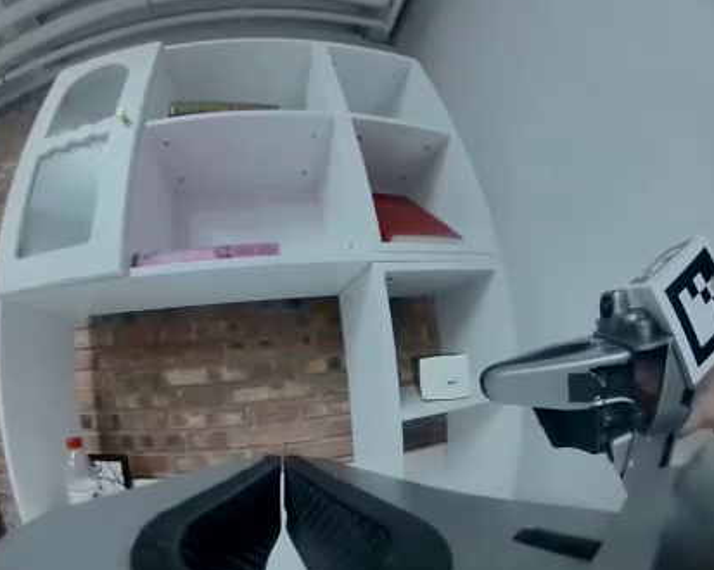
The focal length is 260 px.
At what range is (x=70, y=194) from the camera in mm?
282

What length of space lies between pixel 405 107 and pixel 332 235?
50.8cm

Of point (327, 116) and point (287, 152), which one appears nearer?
point (327, 116)

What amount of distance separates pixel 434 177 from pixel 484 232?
218 mm

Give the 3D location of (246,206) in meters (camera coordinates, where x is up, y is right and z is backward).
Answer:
(0.219, -0.283, -0.650)

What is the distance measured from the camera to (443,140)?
0.64 m

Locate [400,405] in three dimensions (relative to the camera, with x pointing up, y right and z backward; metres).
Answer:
(-0.188, 0.076, -0.398)

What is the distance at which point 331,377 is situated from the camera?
2.212 ft

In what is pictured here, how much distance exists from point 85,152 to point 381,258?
1.938 ft

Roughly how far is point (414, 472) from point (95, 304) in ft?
2.89

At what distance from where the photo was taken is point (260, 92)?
2.247ft

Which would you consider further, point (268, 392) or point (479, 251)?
point (268, 392)

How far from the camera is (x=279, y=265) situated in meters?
0.40

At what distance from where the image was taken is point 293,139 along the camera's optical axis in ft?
1.79

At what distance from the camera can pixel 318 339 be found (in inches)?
27.14

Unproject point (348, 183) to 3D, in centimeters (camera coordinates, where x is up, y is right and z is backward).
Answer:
(19.3, -1.1, -50.1)

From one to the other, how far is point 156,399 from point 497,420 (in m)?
0.82

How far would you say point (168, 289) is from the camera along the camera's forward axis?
1.291 feet

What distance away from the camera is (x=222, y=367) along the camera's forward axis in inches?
22.81

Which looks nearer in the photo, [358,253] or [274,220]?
[358,253]

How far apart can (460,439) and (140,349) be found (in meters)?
0.88
